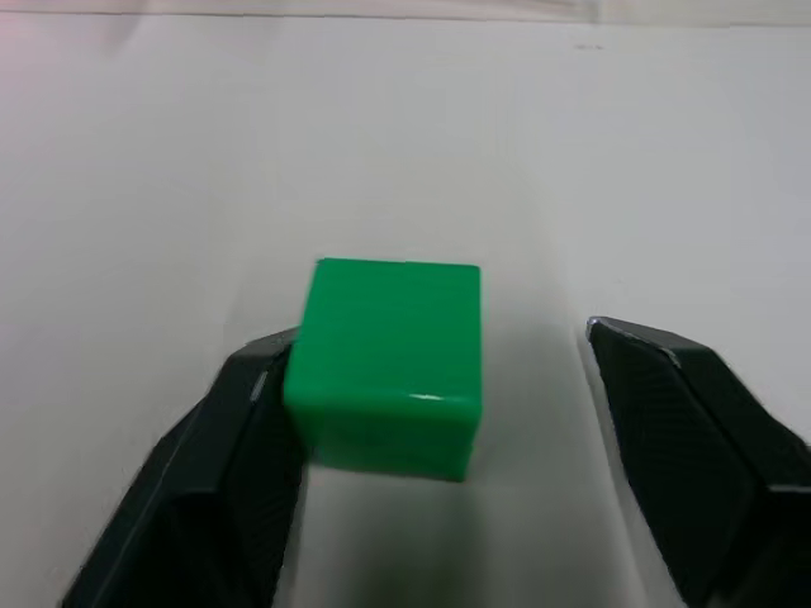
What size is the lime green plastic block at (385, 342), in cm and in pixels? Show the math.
Actual size ≈ 3.6 cm
Edges: (378, 470), (390, 262)
Apparent size = √((390 - 378)² + (470 - 262)²) = 208 px
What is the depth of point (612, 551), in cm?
8.1
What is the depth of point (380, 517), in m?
0.085
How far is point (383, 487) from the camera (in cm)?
8.8
